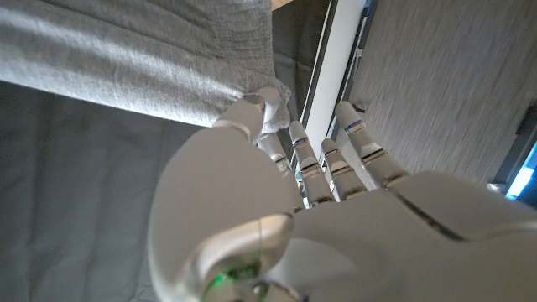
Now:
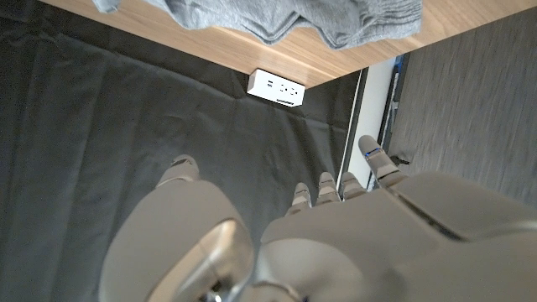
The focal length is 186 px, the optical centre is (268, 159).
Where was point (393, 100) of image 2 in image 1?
[359, 47]
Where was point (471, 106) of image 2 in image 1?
[423, 57]
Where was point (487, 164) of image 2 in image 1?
[425, 112]
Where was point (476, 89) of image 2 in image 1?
[430, 39]
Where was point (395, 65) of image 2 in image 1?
[365, 8]
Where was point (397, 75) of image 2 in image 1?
[365, 19]
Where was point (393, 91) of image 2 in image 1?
[360, 38]
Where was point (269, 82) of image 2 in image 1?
out of view
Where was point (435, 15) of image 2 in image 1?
out of view
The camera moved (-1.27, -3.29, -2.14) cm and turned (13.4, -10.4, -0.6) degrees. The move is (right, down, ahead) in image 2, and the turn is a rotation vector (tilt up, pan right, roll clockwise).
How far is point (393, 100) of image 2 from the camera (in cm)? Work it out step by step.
Match in image 1: (359, 47)
Lens distortion: small, but non-square pixels can throw off triangulation
Depth by eye ≈ 159.0 cm
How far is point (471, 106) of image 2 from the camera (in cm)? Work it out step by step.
Match in image 1: (423, 57)
Lens distortion: small, but non-square pixels can throw off triangulation
Depth by eye ≈ 115.9 cm
